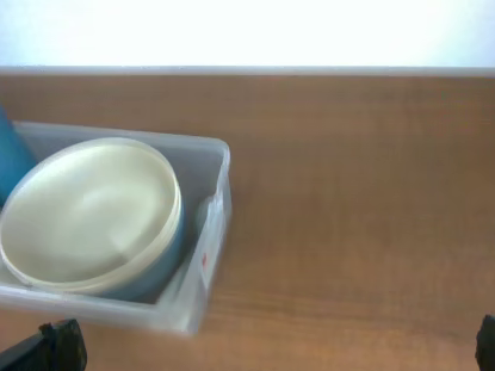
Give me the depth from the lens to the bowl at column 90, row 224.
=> 0.437 m
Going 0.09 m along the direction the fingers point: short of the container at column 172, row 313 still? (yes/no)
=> Yes
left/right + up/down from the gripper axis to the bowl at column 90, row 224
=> Left: 0.207 m; down: 0.137 m
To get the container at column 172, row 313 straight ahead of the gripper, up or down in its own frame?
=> Down
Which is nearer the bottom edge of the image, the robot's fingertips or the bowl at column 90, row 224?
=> The robot's fingertips
